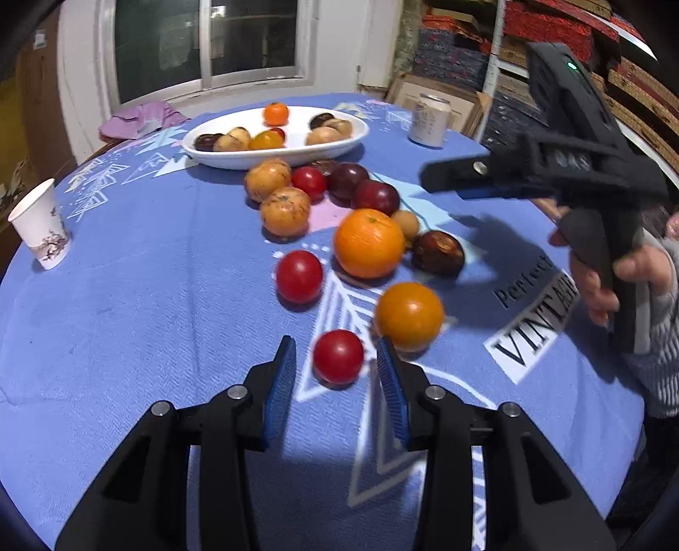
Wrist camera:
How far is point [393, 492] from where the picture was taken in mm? 89 mm
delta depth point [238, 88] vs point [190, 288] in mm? 874 mm
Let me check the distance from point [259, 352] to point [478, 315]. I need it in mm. 144 mm
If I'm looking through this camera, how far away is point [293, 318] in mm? 153 mm
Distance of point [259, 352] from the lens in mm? 136 mm
